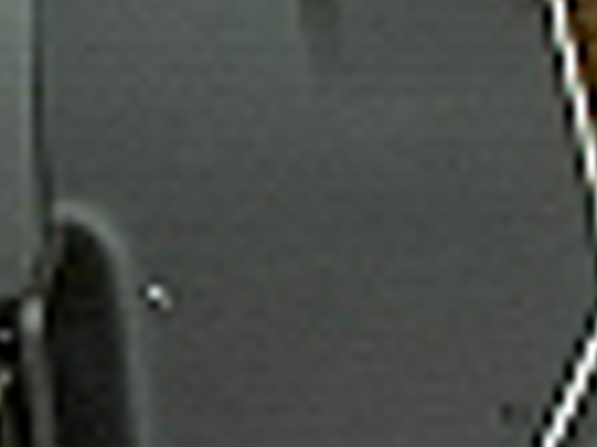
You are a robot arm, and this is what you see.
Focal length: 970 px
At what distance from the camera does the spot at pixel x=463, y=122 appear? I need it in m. 0.416 meters
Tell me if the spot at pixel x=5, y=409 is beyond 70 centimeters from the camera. No
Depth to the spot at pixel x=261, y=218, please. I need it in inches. 16.4 inches
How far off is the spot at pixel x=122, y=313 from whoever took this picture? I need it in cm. 41.3 centimeters
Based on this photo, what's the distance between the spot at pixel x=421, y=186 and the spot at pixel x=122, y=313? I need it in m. 0.137 meters
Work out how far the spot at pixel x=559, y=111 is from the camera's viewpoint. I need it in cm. 41.3 centimeters
